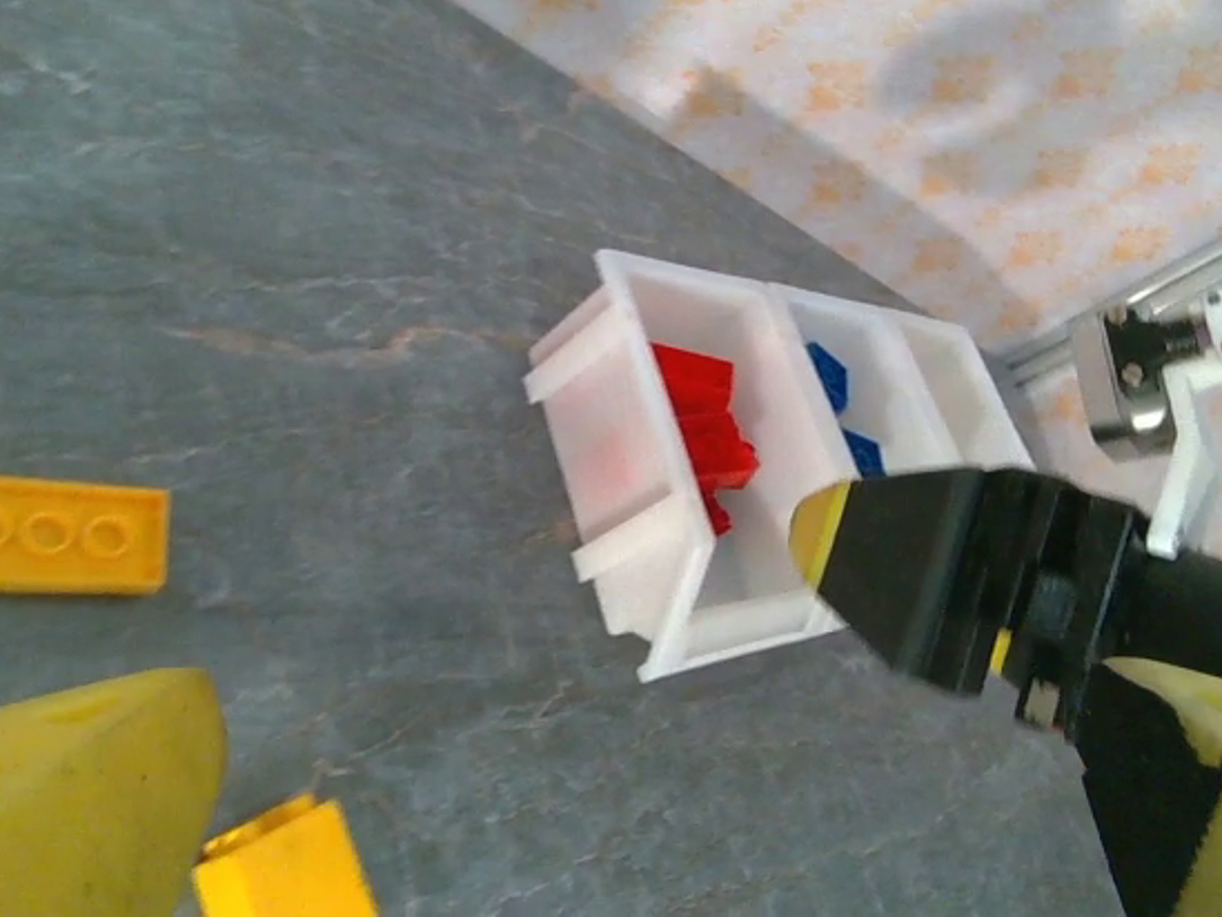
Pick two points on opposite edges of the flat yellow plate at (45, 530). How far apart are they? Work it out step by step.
Physical span ≈ 3.4 cm
Edge pixels: (50, 592), (52, 481)
Span in pixels = √((52 - 50)² + (592 - 481)²) = 111 px
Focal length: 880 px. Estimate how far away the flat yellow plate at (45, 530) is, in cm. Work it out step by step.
Depth = focal length · physical span / span in pixels = 880 · 3.4 / 111 = 27.0 cm
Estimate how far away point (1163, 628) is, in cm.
22.3
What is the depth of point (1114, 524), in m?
0.22
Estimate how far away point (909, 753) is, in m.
0.49
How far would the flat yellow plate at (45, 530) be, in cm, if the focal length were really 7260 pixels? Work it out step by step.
Depth = focal length · physical span / span in pixels = 7260 · 3.4 / 111 = 222.4 cm
